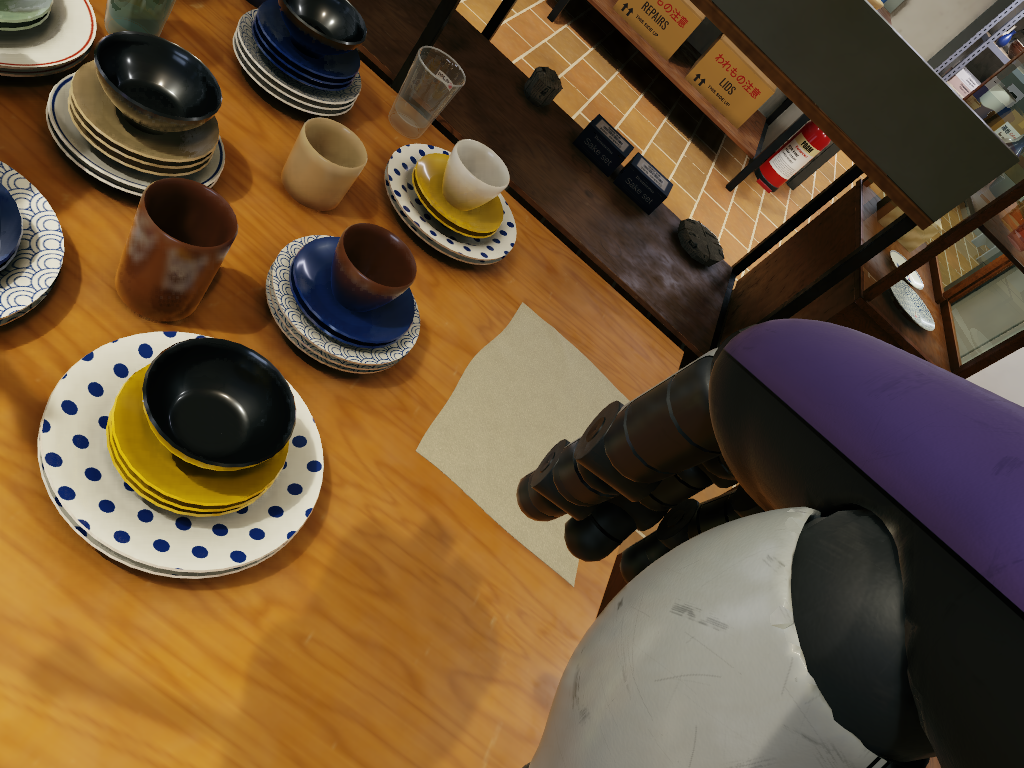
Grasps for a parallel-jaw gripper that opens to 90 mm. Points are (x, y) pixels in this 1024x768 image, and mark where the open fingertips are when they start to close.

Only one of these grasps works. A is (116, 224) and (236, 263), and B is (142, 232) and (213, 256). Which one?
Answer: A

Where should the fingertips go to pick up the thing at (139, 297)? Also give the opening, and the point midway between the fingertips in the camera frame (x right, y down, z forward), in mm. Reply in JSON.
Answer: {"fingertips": [[120, 212], [235, 263]], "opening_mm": 90, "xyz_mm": [-263, -115, 607]}

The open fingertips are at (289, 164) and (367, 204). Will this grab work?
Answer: No

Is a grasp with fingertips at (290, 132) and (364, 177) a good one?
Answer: Yes

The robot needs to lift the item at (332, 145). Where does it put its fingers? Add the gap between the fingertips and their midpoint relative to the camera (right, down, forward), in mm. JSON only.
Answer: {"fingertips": [[284, 139], [361, 187]], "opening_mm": 90, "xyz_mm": [-199, -233, 809]}

